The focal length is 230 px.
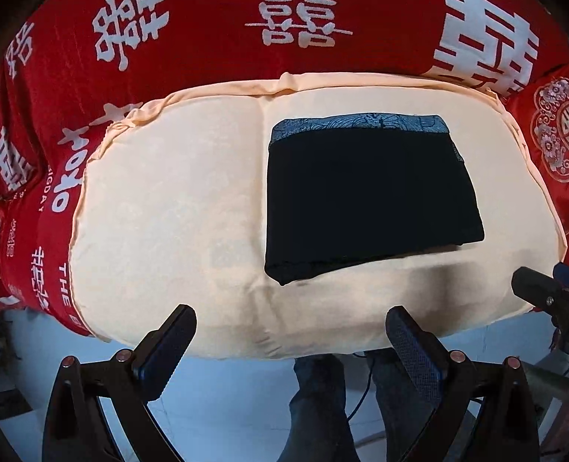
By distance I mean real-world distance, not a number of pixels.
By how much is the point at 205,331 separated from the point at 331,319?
0.181 meters

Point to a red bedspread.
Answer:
(214, 35)

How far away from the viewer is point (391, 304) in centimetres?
27.5

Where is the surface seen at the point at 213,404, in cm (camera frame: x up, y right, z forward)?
(-71.7, -30.1, 72.3)

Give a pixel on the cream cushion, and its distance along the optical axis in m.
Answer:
[169,210], 0.333 m

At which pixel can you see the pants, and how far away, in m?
(363,195), 0.238 m

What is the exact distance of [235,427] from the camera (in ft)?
2.285

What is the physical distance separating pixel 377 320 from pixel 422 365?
238mm

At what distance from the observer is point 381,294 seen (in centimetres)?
27.7

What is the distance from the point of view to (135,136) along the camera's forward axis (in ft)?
1.270

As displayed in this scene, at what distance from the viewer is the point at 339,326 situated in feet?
0.939

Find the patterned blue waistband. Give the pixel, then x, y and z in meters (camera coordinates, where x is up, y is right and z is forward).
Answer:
(359,124), at (0.135, 0.094, 0.258)

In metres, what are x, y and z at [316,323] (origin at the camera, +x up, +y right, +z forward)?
(-0.124, 0.042, 0.290)

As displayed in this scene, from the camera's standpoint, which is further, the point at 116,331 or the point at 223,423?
the point at 223,423

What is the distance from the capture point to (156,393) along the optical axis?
6.3cm

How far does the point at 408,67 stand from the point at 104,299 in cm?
73.5

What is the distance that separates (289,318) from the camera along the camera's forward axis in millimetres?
297

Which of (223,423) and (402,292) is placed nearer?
(402,292)

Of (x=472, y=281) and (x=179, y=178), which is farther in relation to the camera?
(x=179, y=178)

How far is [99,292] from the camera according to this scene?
31.3cm

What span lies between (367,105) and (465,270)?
31.8cm
